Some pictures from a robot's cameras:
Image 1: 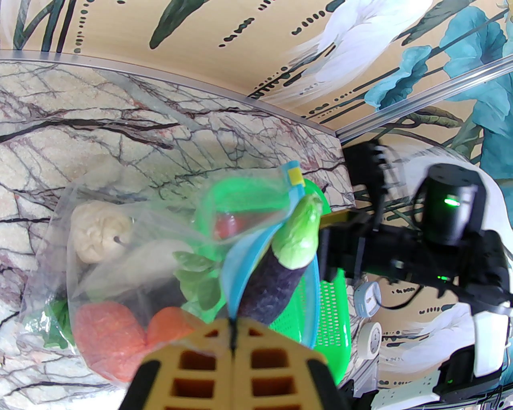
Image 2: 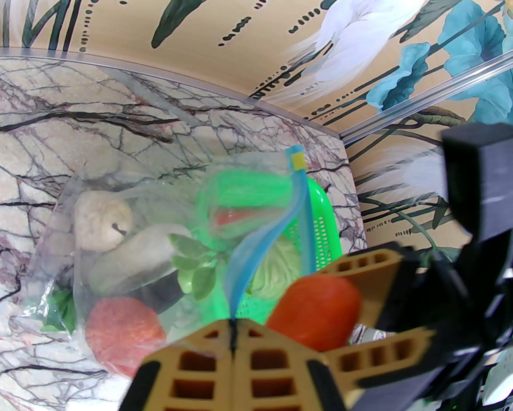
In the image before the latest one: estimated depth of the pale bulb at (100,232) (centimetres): 24
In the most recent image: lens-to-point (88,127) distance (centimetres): 32
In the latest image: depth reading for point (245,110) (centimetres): 53
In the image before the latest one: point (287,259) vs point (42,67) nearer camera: point (287,259)
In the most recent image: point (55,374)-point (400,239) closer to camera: point (55,374)
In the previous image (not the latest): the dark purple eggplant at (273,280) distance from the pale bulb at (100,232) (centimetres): 19
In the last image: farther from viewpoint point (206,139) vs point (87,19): point (206,139)
